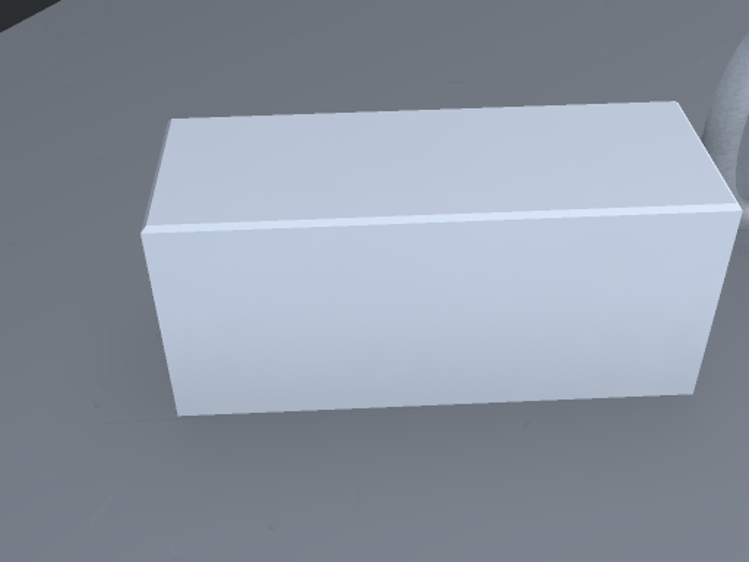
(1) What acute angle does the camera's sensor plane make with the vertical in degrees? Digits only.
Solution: 39
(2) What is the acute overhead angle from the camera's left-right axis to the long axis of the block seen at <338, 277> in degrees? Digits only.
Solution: 3
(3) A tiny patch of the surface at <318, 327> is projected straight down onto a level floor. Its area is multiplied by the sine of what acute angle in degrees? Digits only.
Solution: 0
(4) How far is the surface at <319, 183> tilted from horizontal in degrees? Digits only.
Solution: 0
